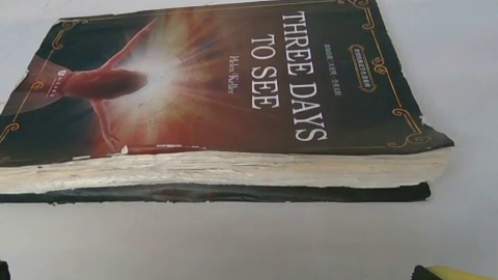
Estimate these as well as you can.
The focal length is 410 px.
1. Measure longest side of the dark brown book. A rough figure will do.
21 cm.
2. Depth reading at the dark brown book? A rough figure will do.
21 cm.
